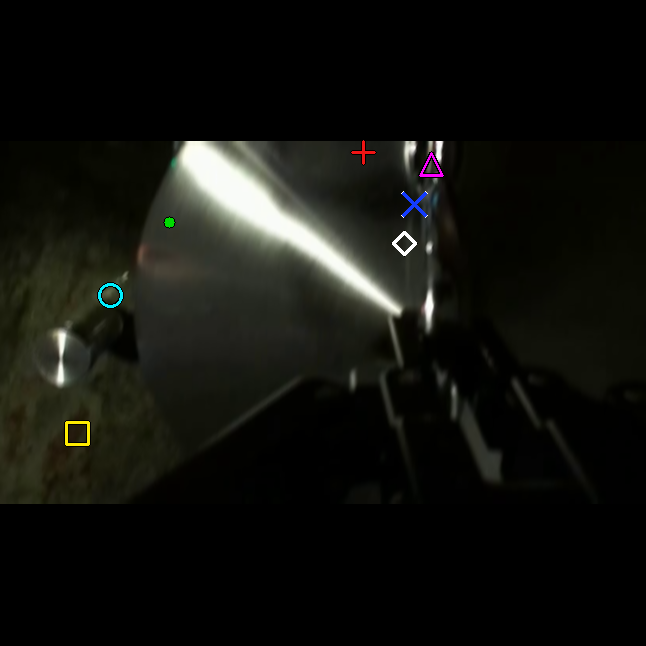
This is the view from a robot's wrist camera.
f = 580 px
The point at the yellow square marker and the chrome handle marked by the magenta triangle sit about 51.7 centimetres from each other.
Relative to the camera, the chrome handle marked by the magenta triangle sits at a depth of 15.8 centimetres.
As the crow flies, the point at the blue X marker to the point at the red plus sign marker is 2.2 centimetres.
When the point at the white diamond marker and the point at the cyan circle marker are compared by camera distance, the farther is the point at the cyan circle marker.
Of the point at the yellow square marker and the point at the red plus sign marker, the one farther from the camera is the point at the yellow square marker.
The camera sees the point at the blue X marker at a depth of 17.1 centimetres.
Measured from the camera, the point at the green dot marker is 17.2 centimetres away.
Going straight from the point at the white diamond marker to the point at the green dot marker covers 7.1 centimetres.
